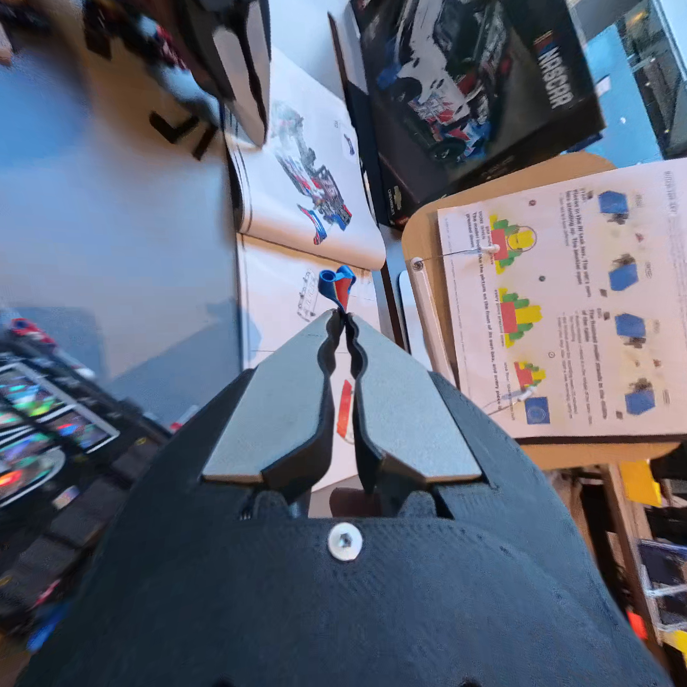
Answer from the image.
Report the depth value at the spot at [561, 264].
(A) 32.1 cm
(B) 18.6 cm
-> (A) 32.1 cm
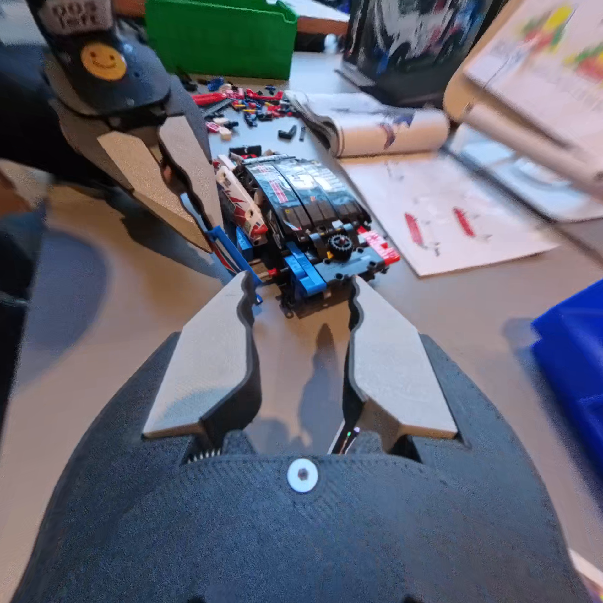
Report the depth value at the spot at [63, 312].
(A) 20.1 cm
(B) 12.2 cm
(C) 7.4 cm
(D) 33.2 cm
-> (A) 20.1 cm
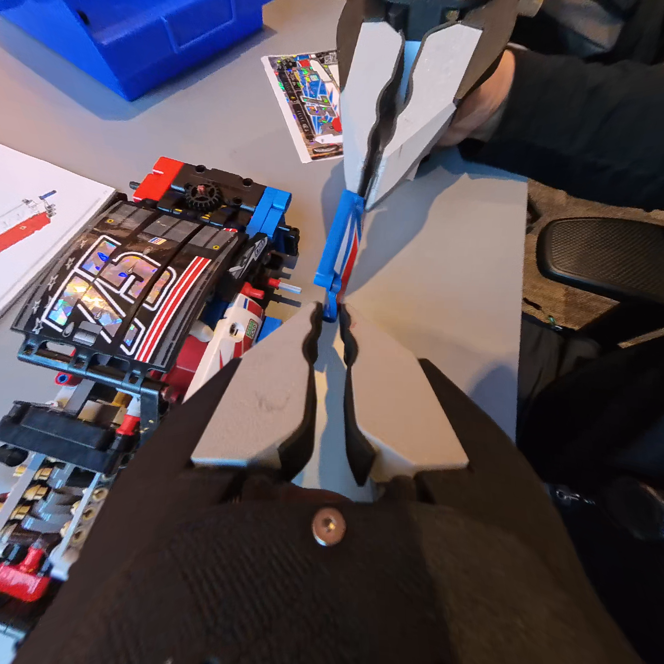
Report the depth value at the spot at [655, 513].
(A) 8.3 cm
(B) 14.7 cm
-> (B) 14.7 cm
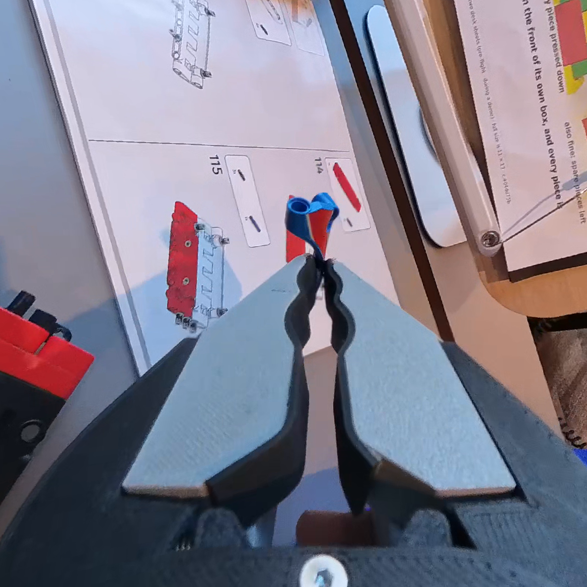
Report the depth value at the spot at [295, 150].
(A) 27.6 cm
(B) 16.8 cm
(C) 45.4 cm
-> (A) 27.6 cm
